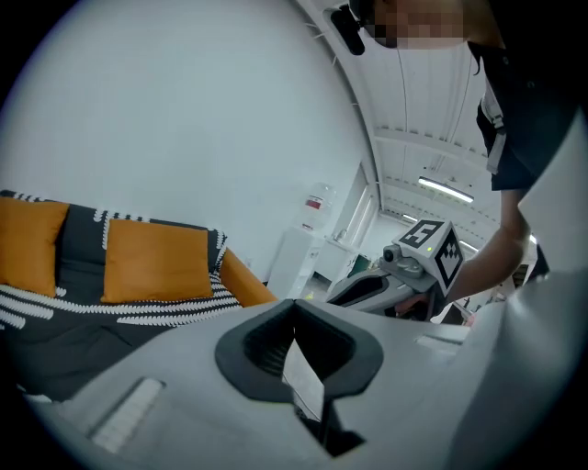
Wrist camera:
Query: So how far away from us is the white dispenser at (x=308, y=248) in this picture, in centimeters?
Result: 126.9 centimeters.
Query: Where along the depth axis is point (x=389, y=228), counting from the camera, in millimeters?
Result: 5054 millimeters.
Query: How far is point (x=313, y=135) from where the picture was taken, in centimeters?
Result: 123.2 centimeters.
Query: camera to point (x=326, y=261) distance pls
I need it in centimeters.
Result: 232.6 centimeters.
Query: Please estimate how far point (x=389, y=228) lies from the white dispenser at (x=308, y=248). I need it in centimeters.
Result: 538.9 centimeters.
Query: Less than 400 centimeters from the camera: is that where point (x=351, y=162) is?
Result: Yes.
